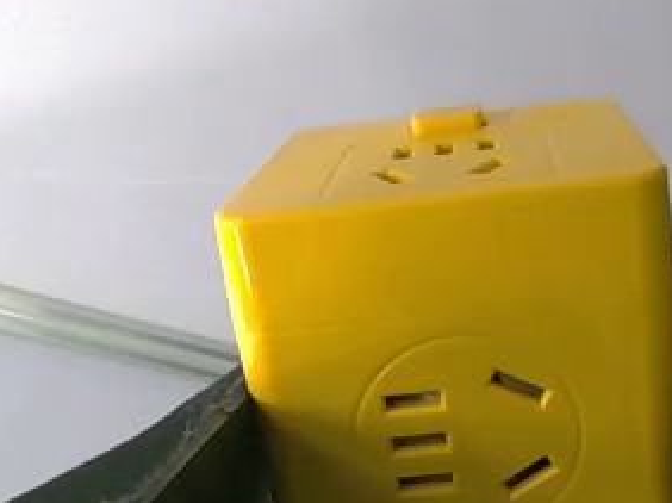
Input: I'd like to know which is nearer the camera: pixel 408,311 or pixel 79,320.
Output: pixel 408,311
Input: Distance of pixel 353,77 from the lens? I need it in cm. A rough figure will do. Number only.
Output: 73
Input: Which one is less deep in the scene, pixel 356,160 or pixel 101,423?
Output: pixel 356,160
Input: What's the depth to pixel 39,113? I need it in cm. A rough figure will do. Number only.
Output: 80
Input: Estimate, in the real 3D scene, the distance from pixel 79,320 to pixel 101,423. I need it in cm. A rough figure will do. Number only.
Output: 11
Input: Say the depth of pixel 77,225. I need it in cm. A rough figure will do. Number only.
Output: 86
